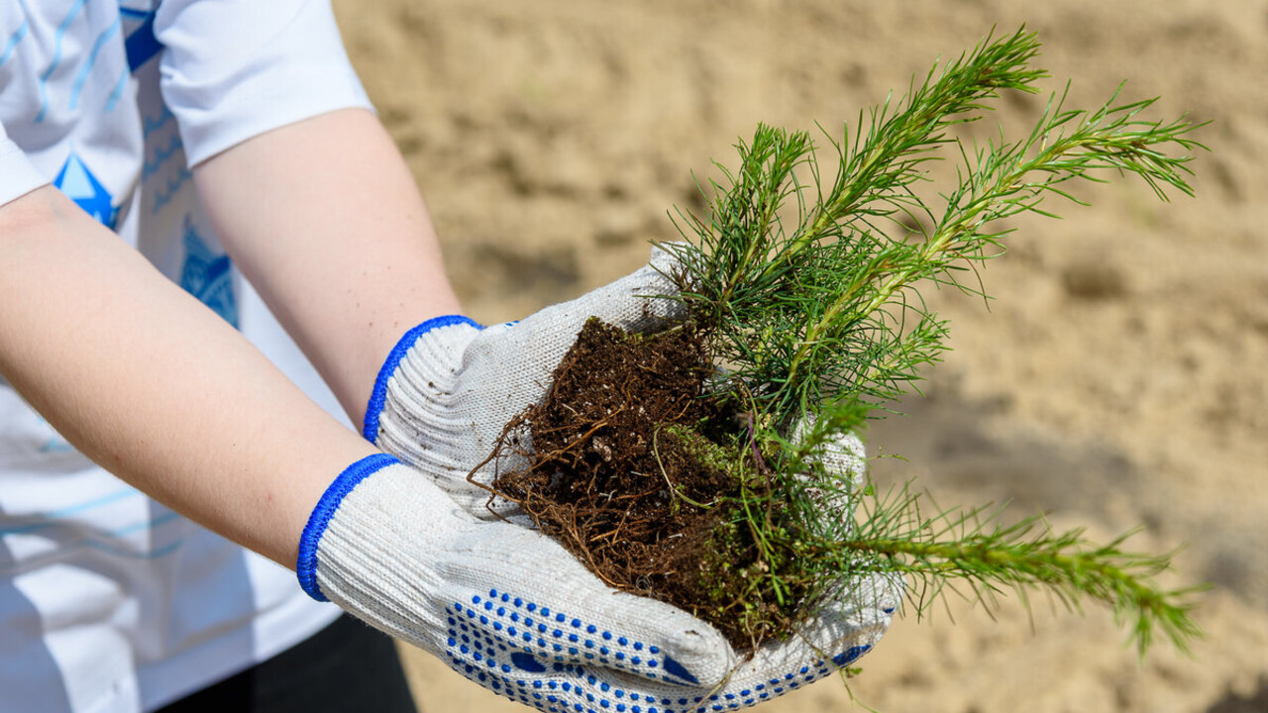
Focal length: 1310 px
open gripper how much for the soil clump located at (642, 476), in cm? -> approx. 8.4 cm
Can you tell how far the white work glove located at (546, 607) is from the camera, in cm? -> approx. 45.2 cm
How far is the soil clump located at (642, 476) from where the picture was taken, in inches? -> approx. 19.0 in
